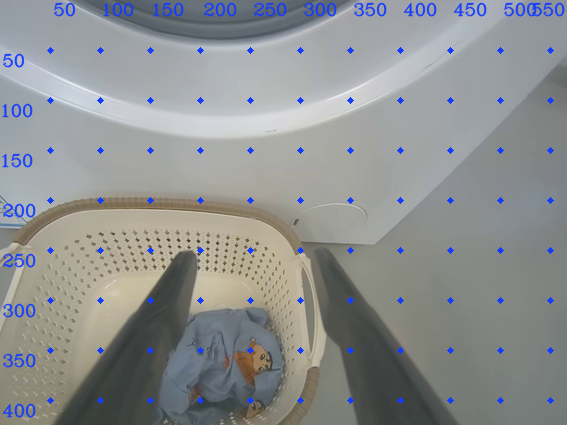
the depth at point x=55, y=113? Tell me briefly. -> Point x=55, y=113 sits 8.8 inches from the camera.
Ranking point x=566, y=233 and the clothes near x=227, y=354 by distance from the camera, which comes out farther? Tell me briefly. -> Given point x=566, y=233 and the clothes near x=227, y=354, the farther one from the lens is point x=566, y=233.
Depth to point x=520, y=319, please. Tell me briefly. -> Point x=520, y=319 has a depth from the camera of 20.0 inches.
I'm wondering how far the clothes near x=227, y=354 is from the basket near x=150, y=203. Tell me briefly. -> Measured point to point, the basket near x=150, y=203 and the clothes near x=227, y=354 are 7.4 inches apart.
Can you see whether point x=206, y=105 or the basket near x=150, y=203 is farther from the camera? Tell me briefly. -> Depth comparison of point x=206, y=105 and the basket near x=150, y=203: the farther is the basket near x=150, y=203.
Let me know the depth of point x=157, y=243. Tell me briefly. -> In this image, the depth of point x=157, y=243 is roughly 14.0 inches.
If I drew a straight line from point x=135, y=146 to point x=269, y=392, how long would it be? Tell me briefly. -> Straight-line distance, point x=135, y=146 to point x=269, y=392: 11.2 inches.
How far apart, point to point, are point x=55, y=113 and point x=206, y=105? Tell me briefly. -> The distance of point x=55, y=113 from point x=206, y=105 is about 5.0 inches.
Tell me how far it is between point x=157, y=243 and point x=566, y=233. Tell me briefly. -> Measured in 3D, the distance from point x=157, y=243 to point x=566, y=233 is 32.7 inches.
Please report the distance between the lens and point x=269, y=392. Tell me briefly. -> The range from the camera to point x=269, y=392 is 12.0 inches.
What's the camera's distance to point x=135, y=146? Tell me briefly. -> The estimated depth of point x=135, y=146 from the camera is 10.5 inches.
